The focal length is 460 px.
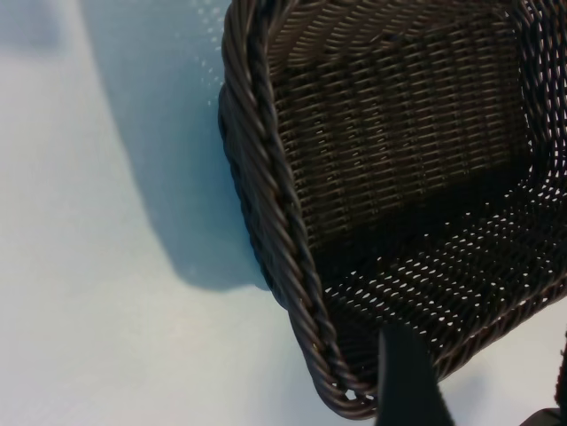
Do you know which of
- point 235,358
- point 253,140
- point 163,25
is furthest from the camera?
point 235,358

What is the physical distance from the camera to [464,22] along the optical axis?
11.72 inches

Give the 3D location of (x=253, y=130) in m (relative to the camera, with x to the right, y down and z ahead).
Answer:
(-0.013, -0.027, 0.172)

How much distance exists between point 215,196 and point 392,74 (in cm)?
13.1

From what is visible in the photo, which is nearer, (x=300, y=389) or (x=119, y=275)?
(x=119, y=275)

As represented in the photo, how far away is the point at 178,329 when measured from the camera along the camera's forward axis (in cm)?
26.0

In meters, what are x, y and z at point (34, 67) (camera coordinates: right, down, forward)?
(-0.111, -0.058, 0.201)

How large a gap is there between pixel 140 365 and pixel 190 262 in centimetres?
6.1

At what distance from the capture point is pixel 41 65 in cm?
20.2

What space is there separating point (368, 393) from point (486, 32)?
243 millimetres

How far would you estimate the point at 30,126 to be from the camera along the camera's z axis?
0.204 metres

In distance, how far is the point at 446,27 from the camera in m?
0.291

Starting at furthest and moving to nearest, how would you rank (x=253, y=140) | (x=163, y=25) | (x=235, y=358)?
(x=235, y=358), (x=163, y=25), (x=253, y=140)

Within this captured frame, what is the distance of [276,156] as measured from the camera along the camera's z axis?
176 millimetres

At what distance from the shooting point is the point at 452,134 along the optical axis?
0.311m

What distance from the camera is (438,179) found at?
312mm

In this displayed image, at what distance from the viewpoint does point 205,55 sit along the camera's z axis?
0.786ft

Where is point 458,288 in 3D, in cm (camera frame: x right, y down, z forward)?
(9.8, 5.1, 26.7)

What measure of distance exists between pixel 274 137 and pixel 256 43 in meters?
0.035

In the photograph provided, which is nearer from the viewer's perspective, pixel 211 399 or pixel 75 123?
pixel 75 123

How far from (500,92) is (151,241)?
0.252 meters

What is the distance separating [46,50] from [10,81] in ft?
0.067
